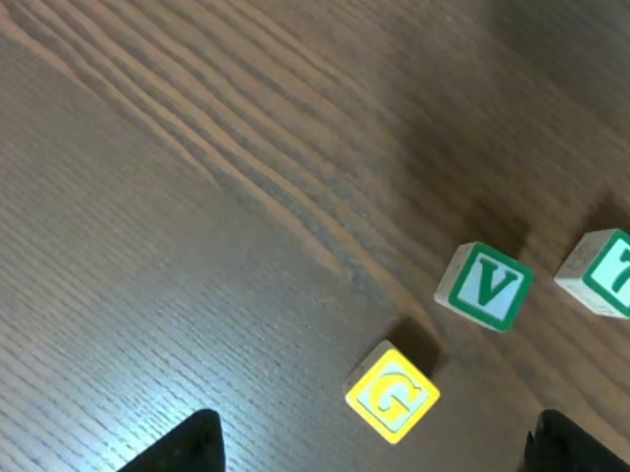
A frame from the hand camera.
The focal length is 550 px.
How far apart sideways are the gripper tips and the yellow cube at (393, 394), and in what direction? right: 0.9 cm
Compared with the jaws, is the green-edged cube at (612, 272) on the left or the right? right
How far should the end effector advance along its axis to be level with the yellow cube at (393, 394)? 11.1 cm
If we only count the gripper's forward direction, how far is the green-edged cube at (612, 272) from the fingertips? 14.3 cm
